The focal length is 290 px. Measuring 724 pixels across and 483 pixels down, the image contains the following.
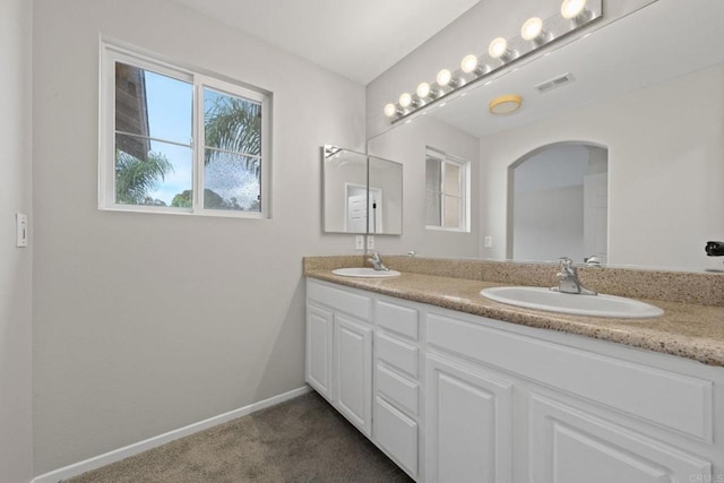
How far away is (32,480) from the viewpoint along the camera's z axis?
1.22 metres

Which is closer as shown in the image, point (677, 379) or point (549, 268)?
point (677, 379)

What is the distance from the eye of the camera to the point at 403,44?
1923mm

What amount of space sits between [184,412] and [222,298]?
24.6 inches

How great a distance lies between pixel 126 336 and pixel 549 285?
6.58ft

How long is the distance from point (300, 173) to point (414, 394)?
59.2 inches

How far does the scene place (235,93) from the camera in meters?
1.82

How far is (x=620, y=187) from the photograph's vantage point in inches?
43.2

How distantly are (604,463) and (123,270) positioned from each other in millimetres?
1897

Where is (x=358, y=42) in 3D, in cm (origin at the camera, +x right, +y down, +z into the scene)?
(-3, -129, 189)

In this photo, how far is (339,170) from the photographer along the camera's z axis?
2.19 meters

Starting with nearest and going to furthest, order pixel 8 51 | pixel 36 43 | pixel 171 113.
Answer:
pixel 8 51 < pixel 36 43 < pixel 171 113

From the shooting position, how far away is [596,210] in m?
1.17

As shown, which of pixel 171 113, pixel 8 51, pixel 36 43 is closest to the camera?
pixel 8 51

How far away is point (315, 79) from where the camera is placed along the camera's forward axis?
6.86ft

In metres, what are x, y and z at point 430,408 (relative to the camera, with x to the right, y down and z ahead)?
(0.25, 0.62, 1.08)

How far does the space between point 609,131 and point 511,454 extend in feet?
3.97

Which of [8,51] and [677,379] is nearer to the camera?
[677,379]

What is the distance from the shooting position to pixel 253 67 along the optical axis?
1.81 metres

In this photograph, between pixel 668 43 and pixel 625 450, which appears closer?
pixel 625 450

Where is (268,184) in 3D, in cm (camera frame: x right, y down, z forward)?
(-61, -37, 191)

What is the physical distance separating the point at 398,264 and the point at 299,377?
3.40 feet

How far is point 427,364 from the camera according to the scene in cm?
110
